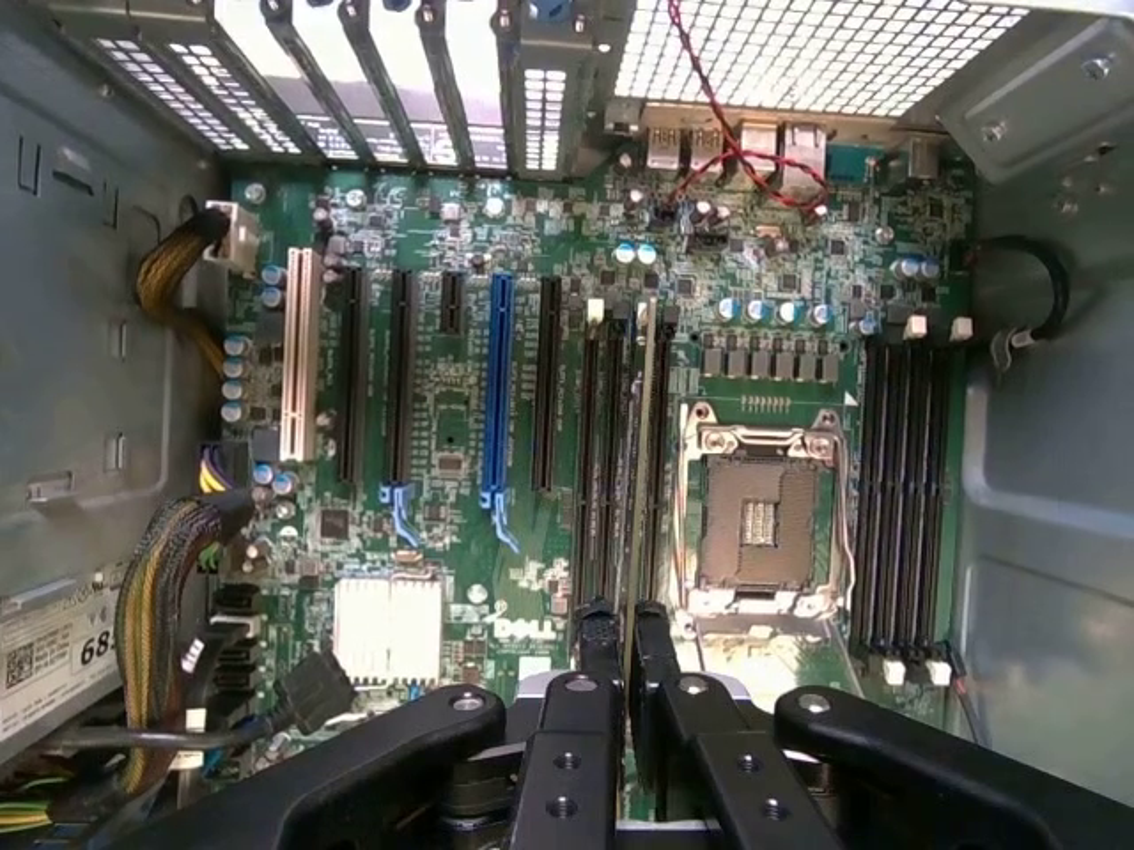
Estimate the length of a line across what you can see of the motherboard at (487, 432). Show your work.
True span ≈ 32.1 cm
Opposite edges: (224, 432), (959, 434)
Span in the image = √((959 - 224)² + (434 - 432)²) = 735 px
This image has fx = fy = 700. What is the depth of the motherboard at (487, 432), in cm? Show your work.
Depth = focal length × true span / span in the image = 700 × 32.1 / 735 = 30.6 cm
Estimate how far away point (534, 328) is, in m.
0.299
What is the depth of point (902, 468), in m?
0.308
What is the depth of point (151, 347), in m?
0.251
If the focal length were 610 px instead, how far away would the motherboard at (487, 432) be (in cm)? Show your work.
Depth = focal length × true span / span in the image = 610 × 32.1 / 735 = 26.6 cm
